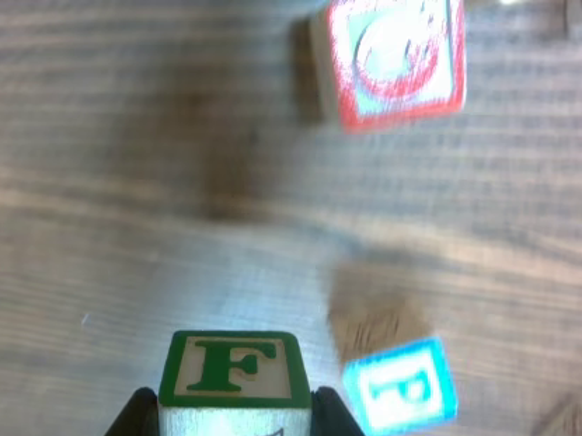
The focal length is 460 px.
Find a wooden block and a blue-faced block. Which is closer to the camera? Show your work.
Wooden block: pixel (233, 400), depth ≈ 8.5 cm
Blue-faced block: pixel (398, 380), depth ≈ 13.9 cm
Depths: 8.5 < 13.9
Closer to the camera: wooden block
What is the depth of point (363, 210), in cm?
14.9
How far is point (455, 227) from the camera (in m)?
0.150
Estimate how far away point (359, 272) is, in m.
0.158
